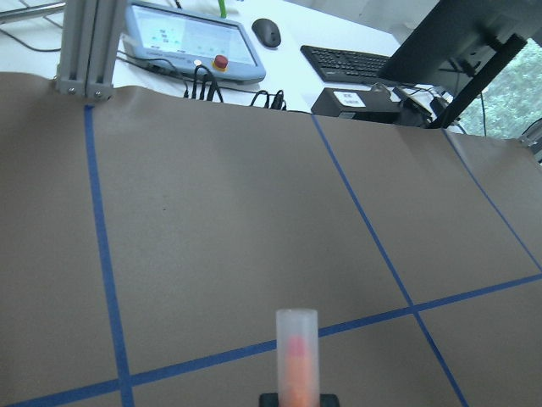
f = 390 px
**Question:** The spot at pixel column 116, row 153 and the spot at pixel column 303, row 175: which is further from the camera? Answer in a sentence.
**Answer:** Between the spot at pixel column 116, row 153 and the spot at pixel column 303, row 175, the object deeper in the scene is the spot at pixel column 303, row 175.

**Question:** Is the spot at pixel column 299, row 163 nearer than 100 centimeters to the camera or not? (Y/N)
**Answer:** Y.

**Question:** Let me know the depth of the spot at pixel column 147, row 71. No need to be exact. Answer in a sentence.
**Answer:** The camera sees the spot at pixel column 147, row 71 at a depth of 78 centimeters.

